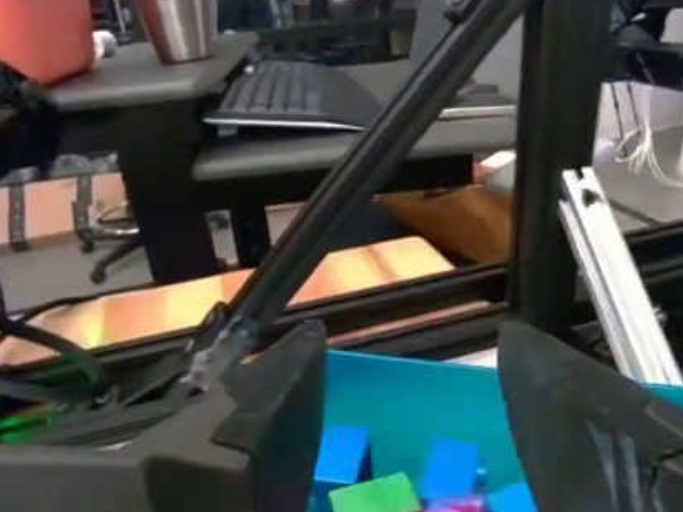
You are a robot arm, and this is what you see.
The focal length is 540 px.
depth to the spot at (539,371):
0.084 m
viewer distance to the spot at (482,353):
0.328 m
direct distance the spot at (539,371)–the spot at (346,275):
0.359 m
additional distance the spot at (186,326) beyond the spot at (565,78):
0.091 m
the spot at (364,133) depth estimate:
0.271 m
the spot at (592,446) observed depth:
0.069 m
